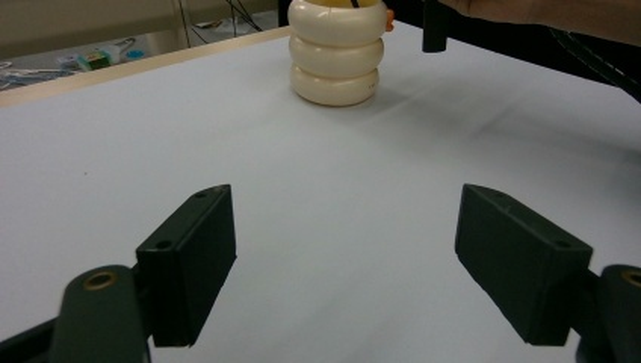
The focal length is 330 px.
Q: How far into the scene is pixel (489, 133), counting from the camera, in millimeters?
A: 298 millimeters
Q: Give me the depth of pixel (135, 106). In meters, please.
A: 0.415 meters
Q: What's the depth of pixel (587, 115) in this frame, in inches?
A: 11.5 inches
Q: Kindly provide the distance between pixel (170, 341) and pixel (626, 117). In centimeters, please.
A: 37.4 centimeters
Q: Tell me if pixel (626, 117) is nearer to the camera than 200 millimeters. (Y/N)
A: N
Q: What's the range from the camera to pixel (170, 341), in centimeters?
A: 8.0 centimeters
